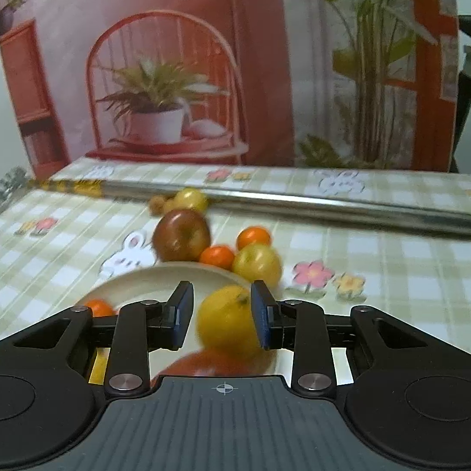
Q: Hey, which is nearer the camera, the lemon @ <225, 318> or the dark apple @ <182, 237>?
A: The lemon.
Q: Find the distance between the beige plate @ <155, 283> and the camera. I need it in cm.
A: Approx. 31.9 centimeters.
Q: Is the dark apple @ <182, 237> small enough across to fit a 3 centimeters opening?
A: Nope.
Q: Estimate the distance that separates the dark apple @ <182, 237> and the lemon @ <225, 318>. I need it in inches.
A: Approx. 5.2 inches.
